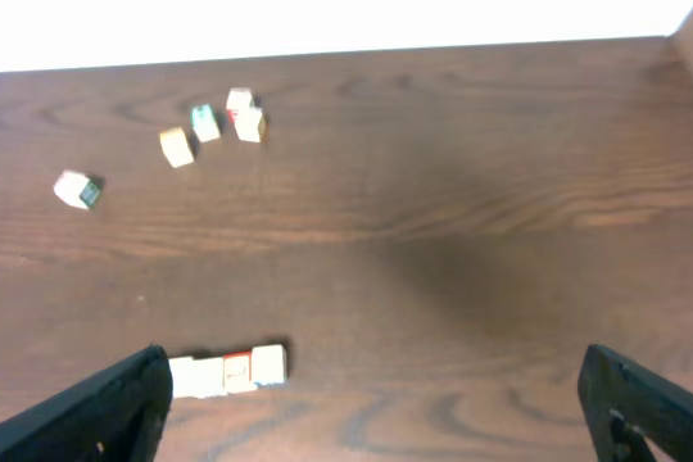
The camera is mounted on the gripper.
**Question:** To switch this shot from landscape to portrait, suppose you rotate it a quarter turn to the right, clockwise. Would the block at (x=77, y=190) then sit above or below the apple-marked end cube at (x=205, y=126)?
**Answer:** Above.

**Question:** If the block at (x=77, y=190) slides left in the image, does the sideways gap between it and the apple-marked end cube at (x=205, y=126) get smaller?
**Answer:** No.

